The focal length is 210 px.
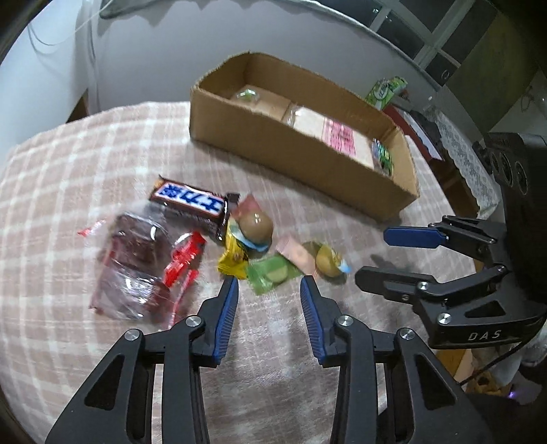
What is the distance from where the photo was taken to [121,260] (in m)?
0.111

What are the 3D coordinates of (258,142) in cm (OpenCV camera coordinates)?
(-1.0, -7.8, 18.2)

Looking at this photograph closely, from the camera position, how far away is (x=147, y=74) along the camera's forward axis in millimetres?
431

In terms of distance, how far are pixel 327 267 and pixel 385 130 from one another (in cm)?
25.8

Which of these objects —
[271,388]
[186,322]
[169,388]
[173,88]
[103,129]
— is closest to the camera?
[169,388]

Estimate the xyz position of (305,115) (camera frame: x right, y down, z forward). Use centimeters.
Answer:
(4.2, -13.1, 22.0)

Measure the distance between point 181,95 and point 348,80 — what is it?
0.642 m

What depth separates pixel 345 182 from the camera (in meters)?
0.194

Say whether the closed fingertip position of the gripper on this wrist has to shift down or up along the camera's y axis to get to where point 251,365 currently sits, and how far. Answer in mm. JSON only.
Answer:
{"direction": "down", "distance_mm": 65}

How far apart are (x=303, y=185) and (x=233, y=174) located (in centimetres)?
7.4

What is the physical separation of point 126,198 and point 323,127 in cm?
21.6

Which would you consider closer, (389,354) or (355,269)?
(389,354)

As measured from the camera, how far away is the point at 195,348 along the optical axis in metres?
0.066

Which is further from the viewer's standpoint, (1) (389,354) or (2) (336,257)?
(2) (336,257)

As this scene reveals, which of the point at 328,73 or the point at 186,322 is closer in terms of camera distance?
the point at 186,322

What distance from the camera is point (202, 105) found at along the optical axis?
0.513ft

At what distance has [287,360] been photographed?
0.449ft

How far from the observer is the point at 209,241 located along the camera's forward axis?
0.532 feet

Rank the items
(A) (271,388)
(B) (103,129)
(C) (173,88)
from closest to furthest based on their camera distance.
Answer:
1. (A) (271,388)
2. (B) (103,129)
3. (C) (173,88)

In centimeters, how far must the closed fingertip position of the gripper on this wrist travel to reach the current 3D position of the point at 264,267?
3.3

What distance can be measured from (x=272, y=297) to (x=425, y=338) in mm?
210

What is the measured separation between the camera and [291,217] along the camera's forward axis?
19.6 cm

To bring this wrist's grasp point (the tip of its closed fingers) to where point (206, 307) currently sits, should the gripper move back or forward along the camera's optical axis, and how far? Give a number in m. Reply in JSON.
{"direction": "back", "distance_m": 0.040}

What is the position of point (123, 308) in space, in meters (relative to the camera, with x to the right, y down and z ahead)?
(-0.093, 0.051, 0.102)

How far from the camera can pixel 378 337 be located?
6.9 cm

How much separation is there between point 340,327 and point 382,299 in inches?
5.71

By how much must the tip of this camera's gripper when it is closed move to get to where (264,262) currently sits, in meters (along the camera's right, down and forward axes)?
(-0.004, -0.007, 0.035)
